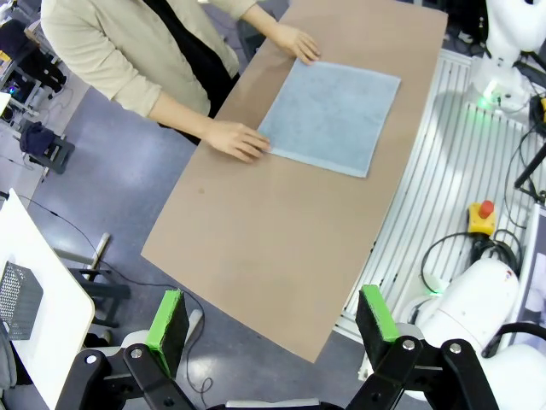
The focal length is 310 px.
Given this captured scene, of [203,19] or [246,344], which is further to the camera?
[246,344]

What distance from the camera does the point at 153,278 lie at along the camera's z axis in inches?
74.61

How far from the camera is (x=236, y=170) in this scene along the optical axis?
868 millimetres

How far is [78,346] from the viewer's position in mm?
879

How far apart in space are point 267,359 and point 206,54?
4.771 ft

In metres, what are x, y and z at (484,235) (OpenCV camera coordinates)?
(0.573, 0.065, 0.696)

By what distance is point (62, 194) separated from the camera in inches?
99.39

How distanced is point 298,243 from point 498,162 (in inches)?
26.44

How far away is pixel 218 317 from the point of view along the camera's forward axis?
1.682 metres

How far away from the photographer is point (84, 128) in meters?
2.727

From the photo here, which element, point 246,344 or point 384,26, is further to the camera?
point 246,344

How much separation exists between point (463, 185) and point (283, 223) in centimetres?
54.2

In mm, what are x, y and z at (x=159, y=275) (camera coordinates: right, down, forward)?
(-719, 414, 1886)

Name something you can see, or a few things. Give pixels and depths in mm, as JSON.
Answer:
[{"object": "arm bases", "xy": [479, 299], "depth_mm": 363}, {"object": "towel", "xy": [332, 115], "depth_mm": 826}, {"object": "slatted metal rail", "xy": [444, 172], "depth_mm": 815}]

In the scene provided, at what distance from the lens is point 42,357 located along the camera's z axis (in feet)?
3.052

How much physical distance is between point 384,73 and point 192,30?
1.952 feet

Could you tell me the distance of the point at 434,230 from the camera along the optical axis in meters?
0.780

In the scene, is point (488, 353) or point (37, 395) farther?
point (37, 395)
